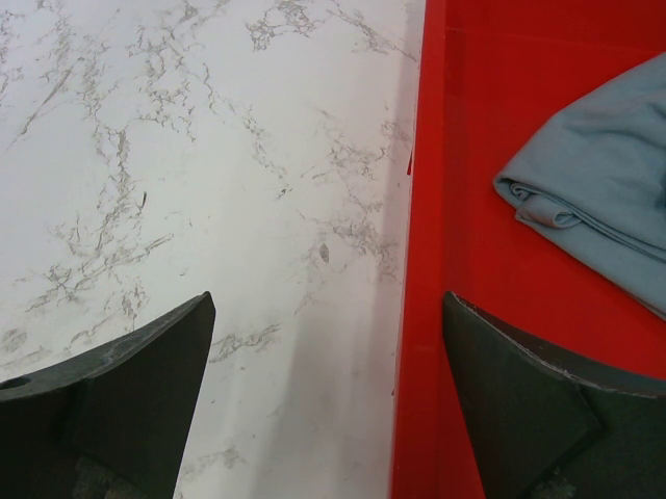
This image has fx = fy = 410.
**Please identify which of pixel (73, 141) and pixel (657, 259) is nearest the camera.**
pixel (657, 259)

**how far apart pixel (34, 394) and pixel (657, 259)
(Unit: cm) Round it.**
29 centimeters

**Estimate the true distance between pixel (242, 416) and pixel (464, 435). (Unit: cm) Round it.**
11 centimeters

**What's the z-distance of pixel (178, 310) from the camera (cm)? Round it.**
13 centimeters

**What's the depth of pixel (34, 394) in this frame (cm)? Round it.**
6 centimeters

